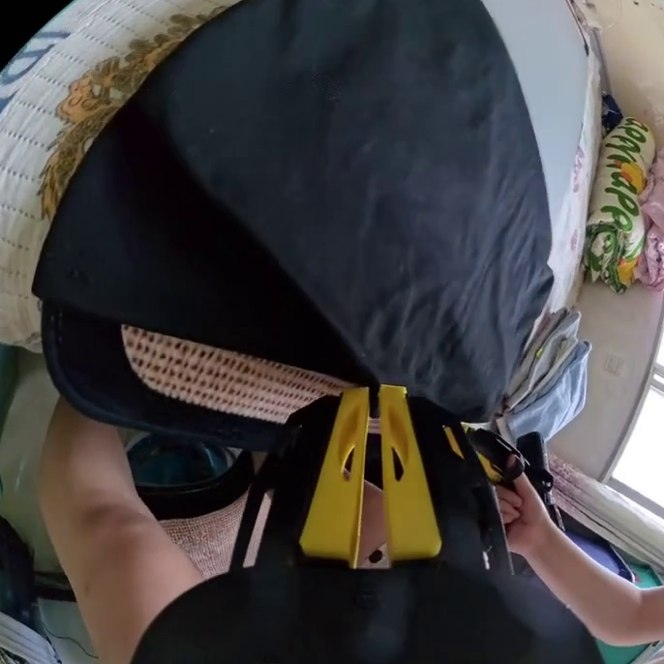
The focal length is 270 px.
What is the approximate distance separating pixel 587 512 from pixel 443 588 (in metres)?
1.454

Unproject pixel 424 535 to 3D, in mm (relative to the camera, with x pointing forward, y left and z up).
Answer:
(52, -22, -50)

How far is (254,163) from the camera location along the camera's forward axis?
128 mm

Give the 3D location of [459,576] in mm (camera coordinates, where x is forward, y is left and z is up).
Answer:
(37, -25, -50)

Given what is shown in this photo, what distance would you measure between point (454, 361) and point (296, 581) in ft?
0.990

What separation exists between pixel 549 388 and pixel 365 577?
0.765 metres

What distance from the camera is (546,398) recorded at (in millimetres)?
548

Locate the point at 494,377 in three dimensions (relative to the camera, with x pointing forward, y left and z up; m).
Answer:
(0.364, -0.247, -0.062)

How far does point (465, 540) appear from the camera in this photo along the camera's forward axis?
0.158ft

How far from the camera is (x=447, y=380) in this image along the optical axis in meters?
0.311

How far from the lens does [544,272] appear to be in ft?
1.258

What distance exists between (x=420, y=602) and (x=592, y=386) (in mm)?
1677

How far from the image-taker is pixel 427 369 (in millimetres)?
280

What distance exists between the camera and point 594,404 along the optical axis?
37.54 inches

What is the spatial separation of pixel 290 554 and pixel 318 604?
1.7 cm

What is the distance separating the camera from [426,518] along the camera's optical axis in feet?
0.185

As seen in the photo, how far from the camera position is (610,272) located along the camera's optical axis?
956mm

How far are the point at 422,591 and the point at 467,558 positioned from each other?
17mm
